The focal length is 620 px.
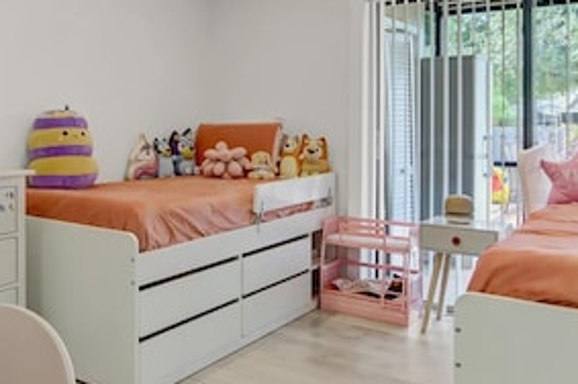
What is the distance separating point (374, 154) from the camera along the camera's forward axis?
4073 millimetres

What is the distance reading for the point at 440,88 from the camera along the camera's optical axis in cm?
392

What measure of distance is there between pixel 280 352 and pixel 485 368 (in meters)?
1.57

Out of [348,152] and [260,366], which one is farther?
[348,152]

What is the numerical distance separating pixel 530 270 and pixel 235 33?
3100 mm

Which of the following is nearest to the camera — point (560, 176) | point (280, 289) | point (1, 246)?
point (1, 246)

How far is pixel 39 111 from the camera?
10.3 feet

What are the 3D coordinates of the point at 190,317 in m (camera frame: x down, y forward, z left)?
(0.56, 2.83, 0.46)

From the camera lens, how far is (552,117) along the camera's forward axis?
3598 millimetres

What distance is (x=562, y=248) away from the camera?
6.01ft

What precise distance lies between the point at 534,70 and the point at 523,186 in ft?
2.60

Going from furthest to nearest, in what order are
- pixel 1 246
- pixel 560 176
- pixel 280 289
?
pixel 280 289 > pixel 560 176 > pixel 1 246

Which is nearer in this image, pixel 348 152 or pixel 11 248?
pixel 11 248

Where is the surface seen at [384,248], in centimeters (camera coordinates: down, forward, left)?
(30, 372, -52)

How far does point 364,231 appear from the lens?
13.2 ft

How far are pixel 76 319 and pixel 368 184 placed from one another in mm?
2091

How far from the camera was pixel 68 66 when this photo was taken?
328cm

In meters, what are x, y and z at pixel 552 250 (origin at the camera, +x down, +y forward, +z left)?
(0.14, 1.79, -0.68)

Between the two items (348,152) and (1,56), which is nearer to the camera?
(1,56)

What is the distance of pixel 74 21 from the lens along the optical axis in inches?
130

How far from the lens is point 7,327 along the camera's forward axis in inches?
38.2

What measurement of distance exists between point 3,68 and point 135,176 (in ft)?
3.60

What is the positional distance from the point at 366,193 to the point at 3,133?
225cm
